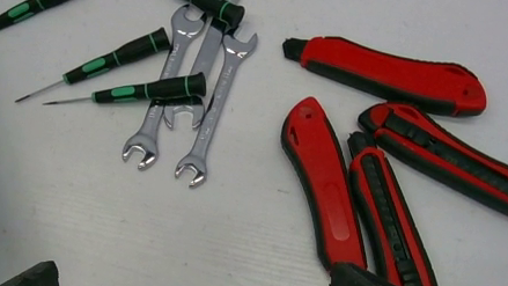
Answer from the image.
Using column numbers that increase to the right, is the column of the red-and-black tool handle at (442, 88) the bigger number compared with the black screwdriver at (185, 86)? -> Yes
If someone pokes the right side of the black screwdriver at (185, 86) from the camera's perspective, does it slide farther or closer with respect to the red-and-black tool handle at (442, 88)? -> Farther
